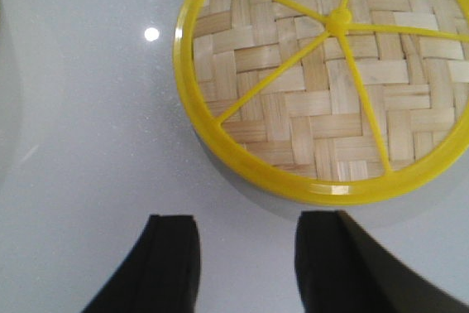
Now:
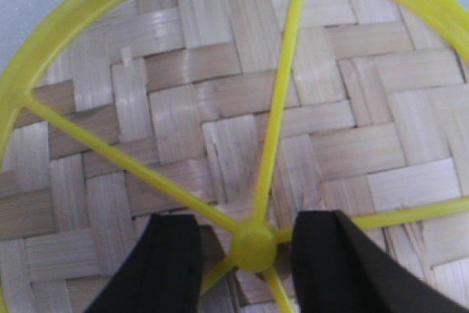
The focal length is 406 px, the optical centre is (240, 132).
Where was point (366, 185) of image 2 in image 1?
[391, 15]
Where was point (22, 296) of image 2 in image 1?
[207, 60]
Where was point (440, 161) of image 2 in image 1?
[428, 14]
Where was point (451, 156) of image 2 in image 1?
[434, 14]
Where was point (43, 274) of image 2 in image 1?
[222, 48]
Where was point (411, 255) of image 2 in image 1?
[413, 49]
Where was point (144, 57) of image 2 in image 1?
out of view
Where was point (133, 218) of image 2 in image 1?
[275, 19]
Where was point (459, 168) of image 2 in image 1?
[438, 19]
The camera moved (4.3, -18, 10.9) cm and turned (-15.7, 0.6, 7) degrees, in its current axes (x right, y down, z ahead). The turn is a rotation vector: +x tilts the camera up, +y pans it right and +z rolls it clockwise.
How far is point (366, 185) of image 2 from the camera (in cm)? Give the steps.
In image 1: (391, 15)
Lens distortion: small
With the camera's turn undone = (391, 15) rotated by (15.7, -0.6, -7) degrees = (382, -139)
Parallax in y = -139 − 185 = -324 px
Pixels from centre = -139 − 132 = -271 px
Depth = (focal length × move down − pixels from centre × move ahead) / parallax = (406 × (-18) − (-271) × 10.9) / (-324) = (-7308 − (-2953.9)) / (-324) = -4354.1 / (-324) = 13.4 cm
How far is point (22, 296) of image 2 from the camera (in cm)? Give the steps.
In image 1: (207, 60)
Lens distortion: small
With the camera's turn undone = (207, 60) rotated by (15.7, -0.6, -7) degrees = (183, -58)
Parallax in y = -58 − 296 = -354 px
Pixels from centre = -58 − 132 = -190 px
Depth = (focal length × move down − pixels from centre × move ahead) / parallax = (406 × (-18) − (-190) × 10.9) / (-354) = (-7308 − (-2071)) / (-354) = -5237 / (-354) = 14.8 cm
